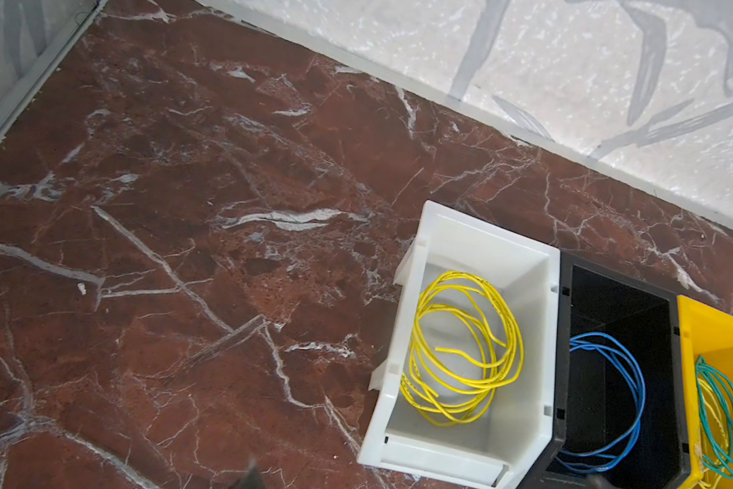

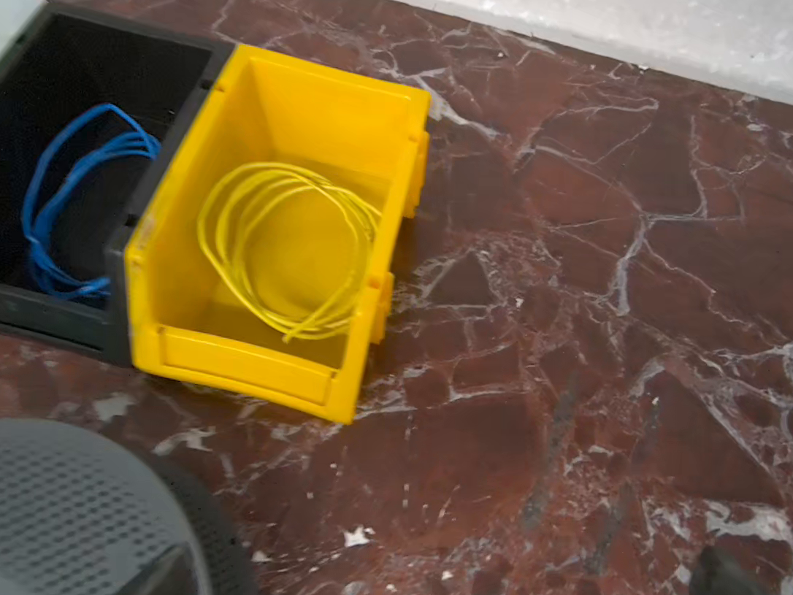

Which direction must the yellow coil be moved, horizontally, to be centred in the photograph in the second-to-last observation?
Left
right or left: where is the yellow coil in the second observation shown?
Left
